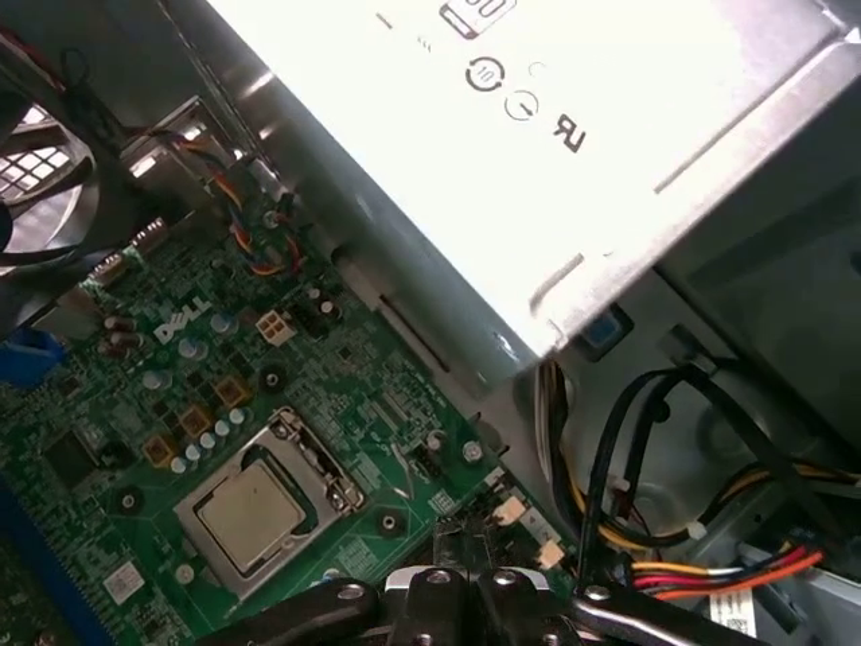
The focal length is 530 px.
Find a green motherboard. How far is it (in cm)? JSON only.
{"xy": [225, 384], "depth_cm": 21.7}
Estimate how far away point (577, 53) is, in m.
0.089
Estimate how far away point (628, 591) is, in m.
0.100
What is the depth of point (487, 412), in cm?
22.9
